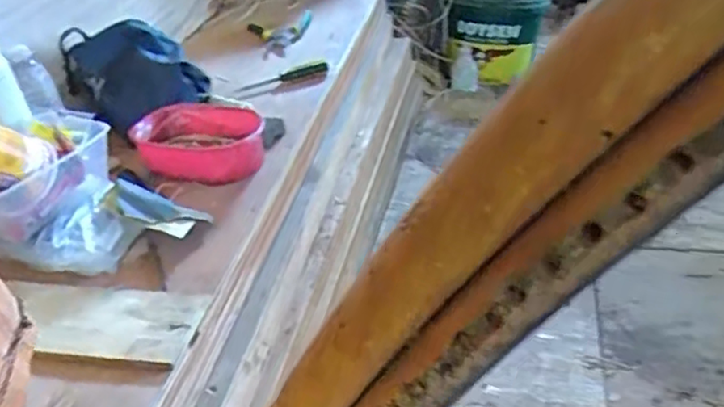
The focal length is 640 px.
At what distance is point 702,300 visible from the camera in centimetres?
105.8

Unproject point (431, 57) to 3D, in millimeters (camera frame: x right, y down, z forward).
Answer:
(189, -394, 1731)

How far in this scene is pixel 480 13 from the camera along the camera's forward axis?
175.1cm

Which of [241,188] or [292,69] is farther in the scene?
[292,69]

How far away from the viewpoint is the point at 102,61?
97.3 centimetres

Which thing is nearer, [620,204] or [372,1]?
[620,204]

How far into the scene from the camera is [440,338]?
0.196 m

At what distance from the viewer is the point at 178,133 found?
0.943m

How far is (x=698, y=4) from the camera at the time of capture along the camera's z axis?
127 millimetres

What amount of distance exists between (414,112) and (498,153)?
1.487m

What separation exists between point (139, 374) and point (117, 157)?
44.3 centimetres

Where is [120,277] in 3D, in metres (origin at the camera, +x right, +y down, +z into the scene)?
(-0.270, 0.083, 0.717)

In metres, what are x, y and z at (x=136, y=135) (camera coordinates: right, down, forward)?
(-0.318, -0.096, 0.901)

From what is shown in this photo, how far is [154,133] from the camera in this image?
945 mm

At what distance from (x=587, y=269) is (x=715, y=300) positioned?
1.047m

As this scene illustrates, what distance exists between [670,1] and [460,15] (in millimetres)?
1758

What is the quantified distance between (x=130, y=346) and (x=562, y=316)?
0.684 m

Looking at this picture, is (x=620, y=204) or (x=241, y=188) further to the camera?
(x=241, y=188)

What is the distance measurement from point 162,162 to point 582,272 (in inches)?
31.21

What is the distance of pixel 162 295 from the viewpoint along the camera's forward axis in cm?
67.2

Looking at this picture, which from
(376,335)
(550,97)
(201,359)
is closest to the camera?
(550,97)

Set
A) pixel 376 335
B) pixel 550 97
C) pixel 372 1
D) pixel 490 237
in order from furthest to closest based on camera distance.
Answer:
pixel 372 1 → pixel 376 335 → pixel 490 237 → pixel 550 97

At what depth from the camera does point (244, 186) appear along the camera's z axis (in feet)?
2.835
